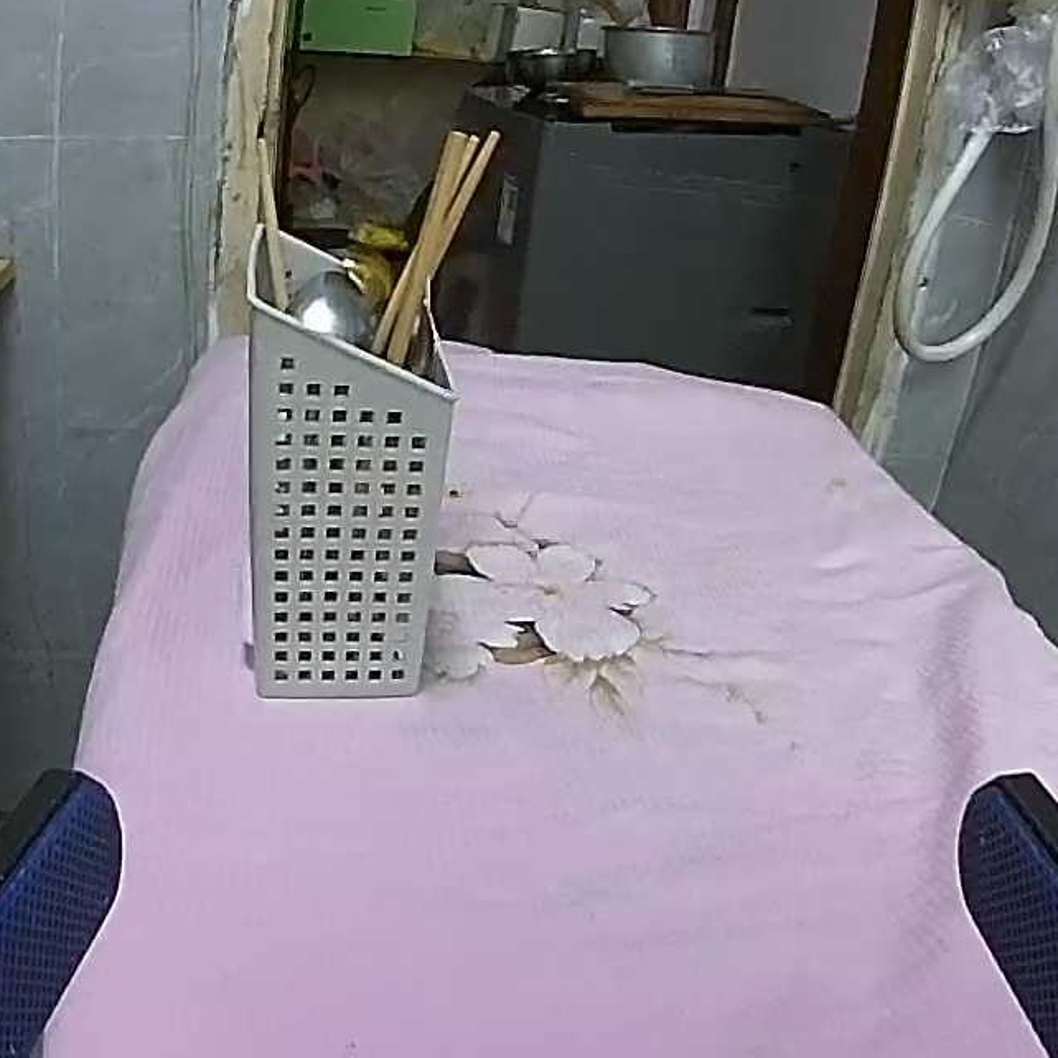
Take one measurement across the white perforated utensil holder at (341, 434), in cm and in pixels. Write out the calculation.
True size ≈ 7.1 cm
Edge pixels: (249, 463), (445, 463)
Size in pixels = 445 - 249 = 196 px
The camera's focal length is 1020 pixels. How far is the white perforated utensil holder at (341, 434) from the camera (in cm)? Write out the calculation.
Depth = focal length * true size / size in pixels = 1020 * 7.1 / 196 = 36.9 cm
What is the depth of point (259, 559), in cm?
37.1
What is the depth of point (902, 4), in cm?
100.2
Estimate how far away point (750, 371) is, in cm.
151.5
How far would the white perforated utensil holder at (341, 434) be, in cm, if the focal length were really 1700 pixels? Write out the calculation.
Depth = focal length * true size / size in pixels = 1700 * 7.1 / 196 = 61.6 cm
